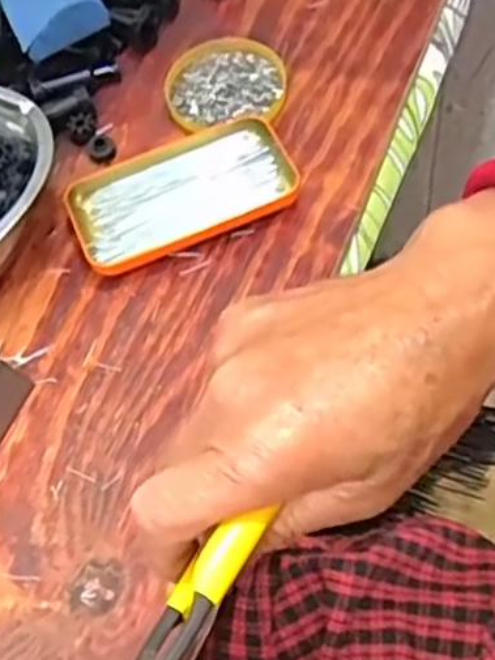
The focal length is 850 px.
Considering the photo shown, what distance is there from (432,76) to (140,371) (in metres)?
0.327

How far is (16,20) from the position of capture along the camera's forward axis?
60.3cm

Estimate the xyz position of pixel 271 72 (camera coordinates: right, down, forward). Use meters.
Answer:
(0.016, -0.183, 0.621)

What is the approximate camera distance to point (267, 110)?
600mm

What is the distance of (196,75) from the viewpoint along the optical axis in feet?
2.044

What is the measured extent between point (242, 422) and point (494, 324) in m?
0.083

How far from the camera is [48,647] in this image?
426mm

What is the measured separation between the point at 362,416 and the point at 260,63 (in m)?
0.432

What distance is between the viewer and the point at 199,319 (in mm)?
521

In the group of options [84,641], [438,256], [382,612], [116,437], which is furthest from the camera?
[382,612]

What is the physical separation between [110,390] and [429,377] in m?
0.282

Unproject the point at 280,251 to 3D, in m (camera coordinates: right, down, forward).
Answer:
(0.020, -0.049, 0.548)

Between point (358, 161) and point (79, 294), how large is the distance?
20.5 centimetres

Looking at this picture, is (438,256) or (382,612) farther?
(382,612)

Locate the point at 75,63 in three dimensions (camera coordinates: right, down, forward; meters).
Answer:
(-0.129, -0.197, 0.636)

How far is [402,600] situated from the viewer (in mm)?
546

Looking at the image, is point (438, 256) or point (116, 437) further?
point (116, 437)

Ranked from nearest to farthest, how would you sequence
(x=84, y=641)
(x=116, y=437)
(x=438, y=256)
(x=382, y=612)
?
1. (x=438, y=256)
2. (x=84, y=641)
3. (x=116, y=437)
4. (x=382, y=612)

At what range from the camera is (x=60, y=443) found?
48.7 cm

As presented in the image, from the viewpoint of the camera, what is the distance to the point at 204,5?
0.683 meters

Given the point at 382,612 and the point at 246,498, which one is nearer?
the point at 246,498

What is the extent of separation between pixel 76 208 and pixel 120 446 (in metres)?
0.171

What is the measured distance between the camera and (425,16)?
0.660 meters
